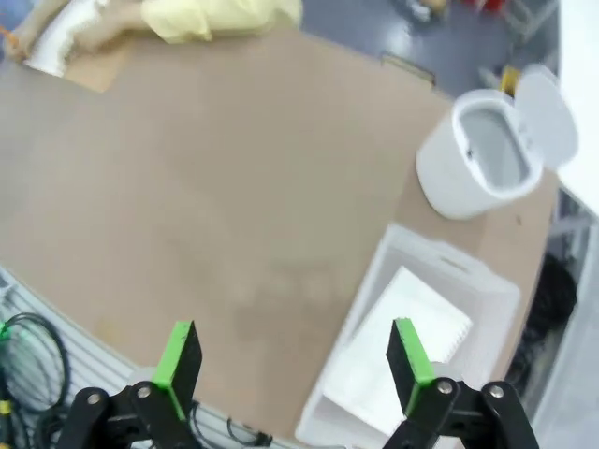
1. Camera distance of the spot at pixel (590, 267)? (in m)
About 1.272m from the camera.
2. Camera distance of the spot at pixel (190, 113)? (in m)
About 0.492m from the camera.
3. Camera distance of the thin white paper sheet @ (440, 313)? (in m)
About 0.460m from the camera.
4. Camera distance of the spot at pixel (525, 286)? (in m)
About 0.473m from the camera.
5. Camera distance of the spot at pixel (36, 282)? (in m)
About 0.448m from the camera.
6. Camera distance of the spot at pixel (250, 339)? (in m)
About 0.451m from the camera.
